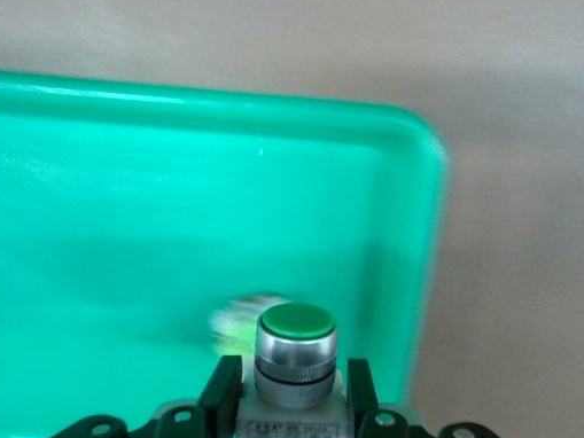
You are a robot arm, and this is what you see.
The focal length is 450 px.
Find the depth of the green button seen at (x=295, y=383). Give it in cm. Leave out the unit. 13.8
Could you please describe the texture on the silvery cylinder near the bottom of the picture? It has a finely ridged, knurled band running around its metal side.
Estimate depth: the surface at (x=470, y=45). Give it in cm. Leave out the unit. 21.4
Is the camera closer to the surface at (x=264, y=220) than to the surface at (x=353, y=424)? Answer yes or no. no
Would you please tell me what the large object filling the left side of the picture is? It is a shiny green tray with a raised rim and a rounded corner.
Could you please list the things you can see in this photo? I can see a green tray, a blurry white and lime-green object, a metal cylinder with a green top, and black gripper parts, all against a greyish-brown surface.
